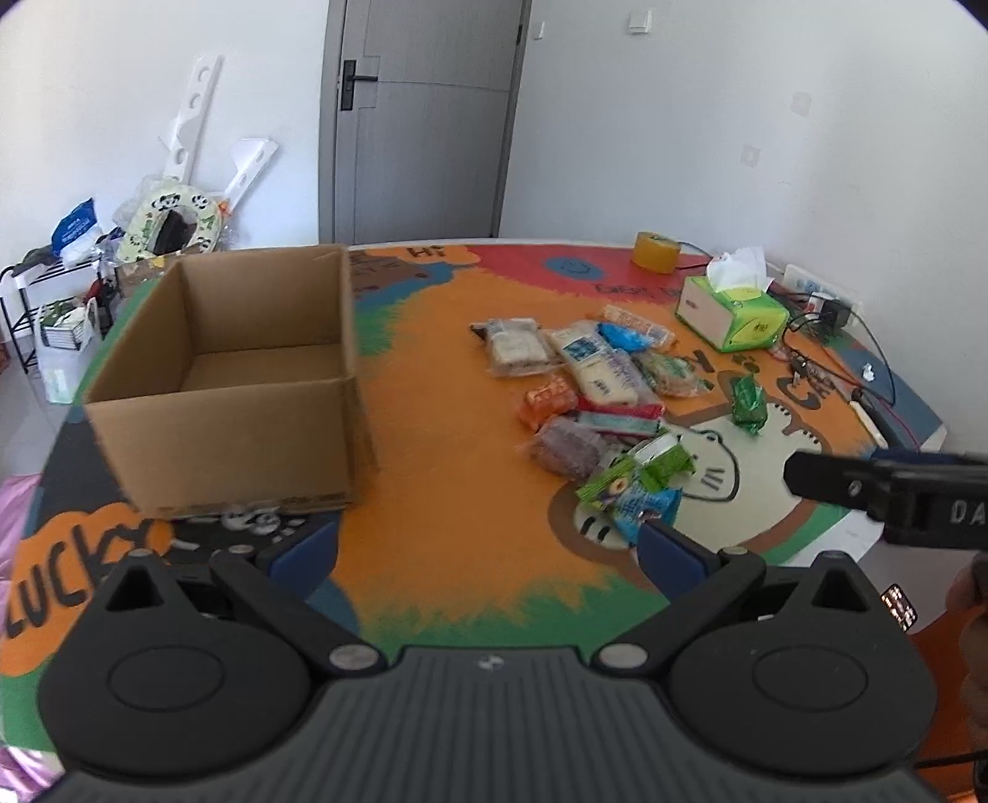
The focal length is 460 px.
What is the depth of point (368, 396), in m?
0.36
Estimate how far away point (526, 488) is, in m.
0.31
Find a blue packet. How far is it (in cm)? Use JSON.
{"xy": [622, 338], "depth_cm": 43.5}
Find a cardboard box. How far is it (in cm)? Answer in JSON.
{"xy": [224, 397], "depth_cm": 19.0}
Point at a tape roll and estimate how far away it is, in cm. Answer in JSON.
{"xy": [656, 255], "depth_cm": 69.1}
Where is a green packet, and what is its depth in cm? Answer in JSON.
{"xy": [749, 408], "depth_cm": 36.2}
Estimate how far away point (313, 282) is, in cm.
35.8
